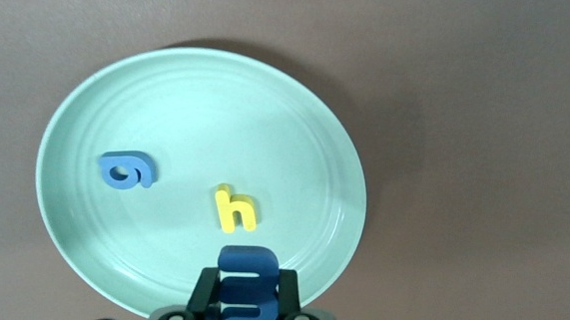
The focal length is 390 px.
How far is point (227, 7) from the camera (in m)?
0.212
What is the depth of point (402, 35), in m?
0.218
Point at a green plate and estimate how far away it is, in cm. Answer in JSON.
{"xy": [217, 117], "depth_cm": 23.3}
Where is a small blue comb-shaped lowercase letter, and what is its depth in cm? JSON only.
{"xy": [124, 167], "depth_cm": 24.1}
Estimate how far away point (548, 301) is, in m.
0.302
